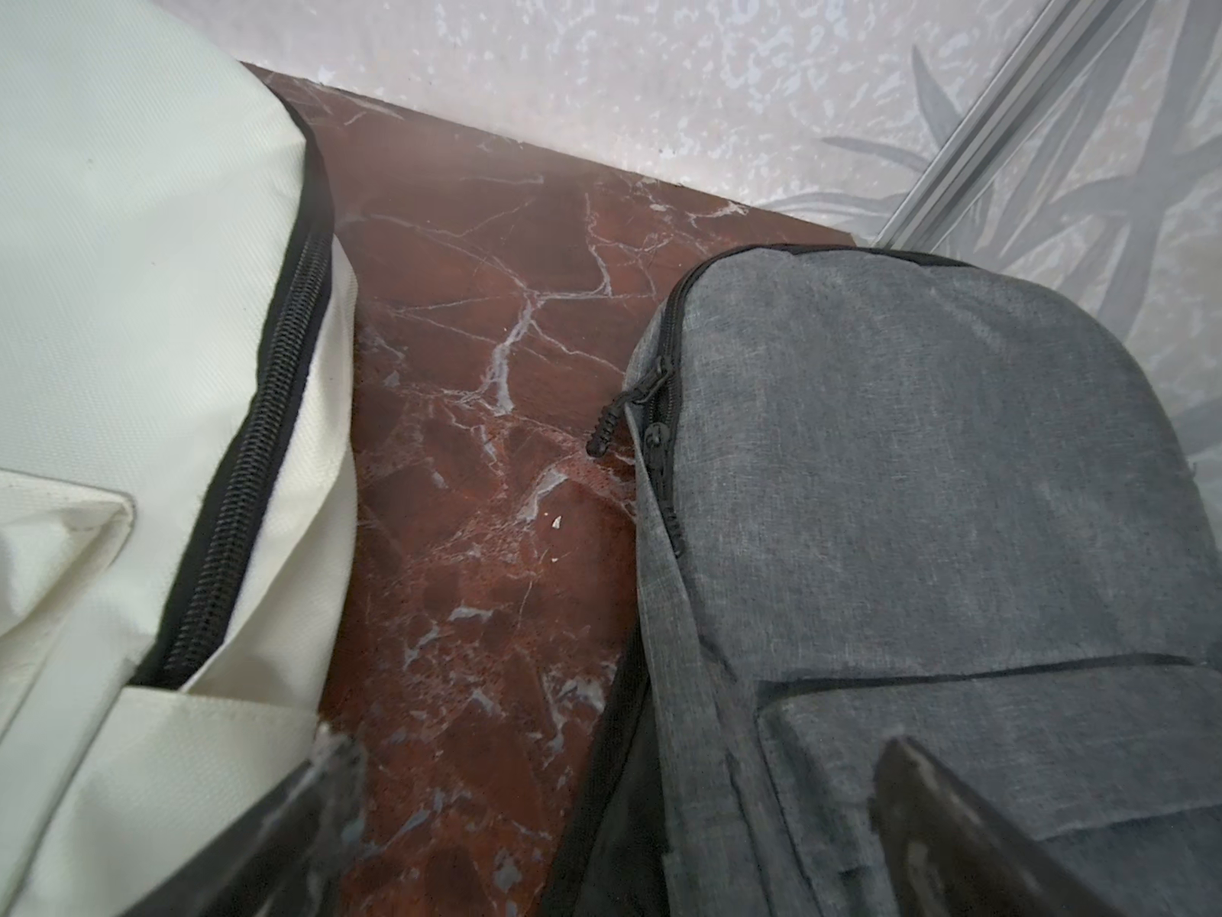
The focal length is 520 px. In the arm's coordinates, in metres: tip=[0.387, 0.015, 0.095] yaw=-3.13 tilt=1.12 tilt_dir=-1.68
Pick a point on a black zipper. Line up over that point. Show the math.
Black zipper: at (234, 504)
Going straight down, the gripper lands at: (549, 805)
Offset right in the image ≈ -0.094 m
Offset up in the image ≈ 0.052 m
Image right, in the arm's axes = (cos(yaw), sin(yaw)) = (cos(-3.13), sin(-3.13)) = (-1.000, -0.012)
Image up, in the arm's axes = (-sin(yaw), cos(yaw)) = (0.012, -1.000)
Move = offset right × image right + offset up × image up = -0.094 × (-1.000, -0.012) + 0.052 × (0.012, -1.000) = (0.095, -0.051) m
Target = tip + move = (0.387, 0.015) + (0.095, -0.051) = (0.482, -0.036) m
Distance to move = √(0.095² + (-0.051)²) = 0.108 m
Lined up before moving (within 0.02 m)? 0.108 ≥ 0.02, so no
